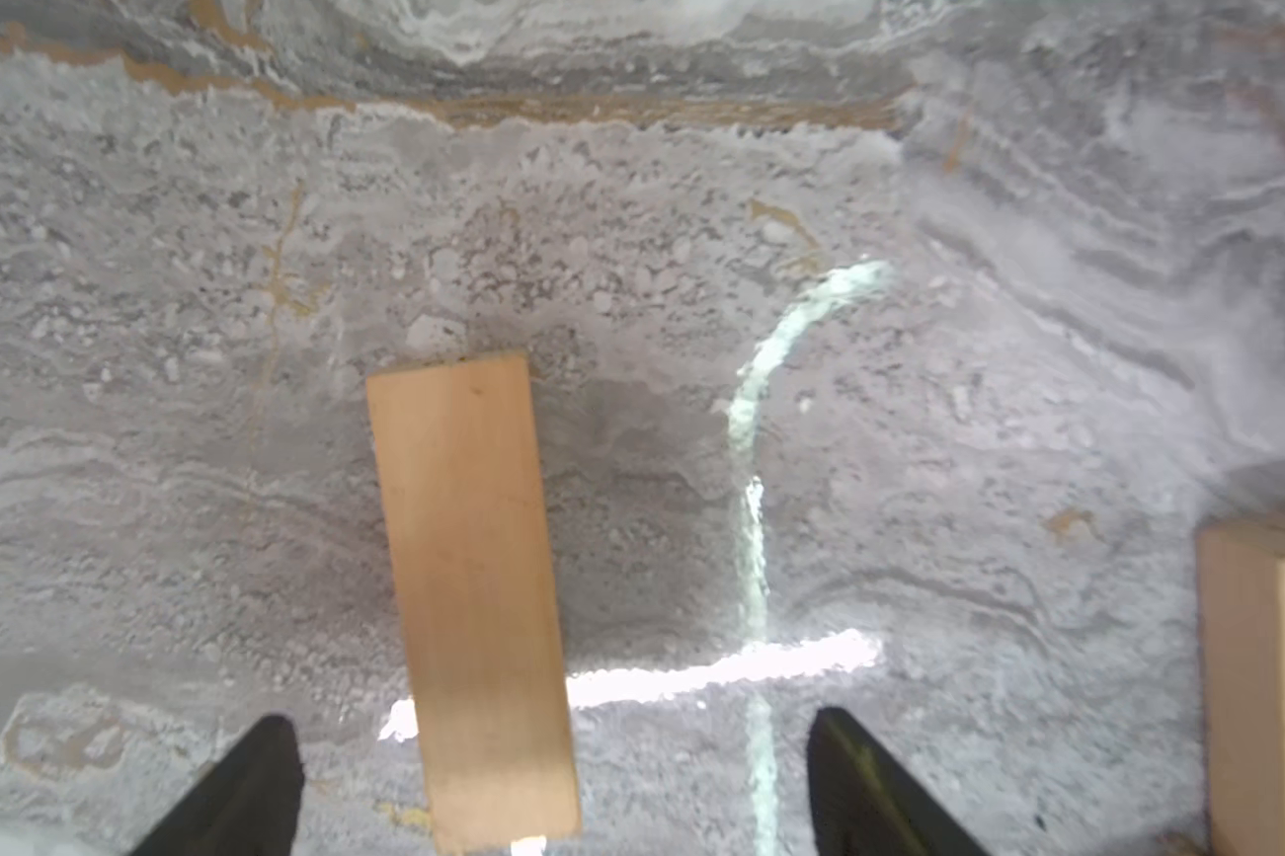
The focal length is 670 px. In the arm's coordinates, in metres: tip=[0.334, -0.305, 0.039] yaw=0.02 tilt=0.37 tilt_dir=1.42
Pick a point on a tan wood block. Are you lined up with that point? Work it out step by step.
Tan wood block: at (469, 594)
Where the gripper would land: (551, 696)
Error right in the image ≈ -0.013 m
Error up in the image ≈ 0.016 m
Image right, in the arm's axes = (cos(yaw), sin(yaw)) = (cos(0.02), sin(0.02)) = (1.000, 0.020)
Image up, in the arm's axes = (-sin(yaw), cos(yaw)) = (-0.020, 1.000)
Move = error right × image right + error up × image up = -0.013 × (1.000, 0.020) + 0.016 × (-0.020, 1.000) = (-0.013, 0.016) m
New position = tip + move = (0.334, -0.305) + (-0.013, 0.016) = (0.321, -0.289) m
Distance to move = √((-0.013)² + 0.016²) = 0.021 m
Lined up (within 0.02 m)? 0.021 ≥ 0.02, so no
